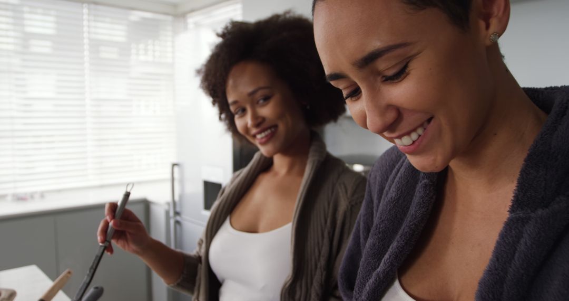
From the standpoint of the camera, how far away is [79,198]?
2840 mm

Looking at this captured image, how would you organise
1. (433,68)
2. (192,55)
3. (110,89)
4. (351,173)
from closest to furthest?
(433,68), (351,173), (192,55), (110,89)

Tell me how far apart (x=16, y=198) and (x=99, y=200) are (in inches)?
20.3

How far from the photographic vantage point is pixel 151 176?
345 centimetres

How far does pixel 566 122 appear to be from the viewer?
532 millimetres

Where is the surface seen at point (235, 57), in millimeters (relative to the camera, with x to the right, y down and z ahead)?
(-140, -264, 1230)

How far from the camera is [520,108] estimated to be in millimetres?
570

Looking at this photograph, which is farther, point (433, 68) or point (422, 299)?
point (422, 299)

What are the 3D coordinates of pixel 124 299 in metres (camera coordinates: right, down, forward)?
(-1.07, 0.99, 2.88)

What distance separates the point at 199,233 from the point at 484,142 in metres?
2.24

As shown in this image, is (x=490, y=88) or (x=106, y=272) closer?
(x=490, y=88)

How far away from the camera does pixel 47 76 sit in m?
2.88

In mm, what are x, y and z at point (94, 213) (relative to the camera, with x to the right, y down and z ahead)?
(-1182, 391, 2686)

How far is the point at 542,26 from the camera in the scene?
1.40 meters

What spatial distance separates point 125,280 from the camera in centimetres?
287

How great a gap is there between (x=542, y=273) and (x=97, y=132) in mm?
3109

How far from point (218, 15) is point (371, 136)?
1680 mm

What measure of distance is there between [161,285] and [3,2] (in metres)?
2.05

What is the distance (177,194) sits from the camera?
9.27 ft

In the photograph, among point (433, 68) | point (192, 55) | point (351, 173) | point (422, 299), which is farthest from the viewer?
point (192, 55)

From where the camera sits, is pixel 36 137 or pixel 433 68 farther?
pixel 36 137

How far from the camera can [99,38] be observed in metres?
3.09

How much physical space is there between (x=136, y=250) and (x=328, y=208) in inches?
21.5
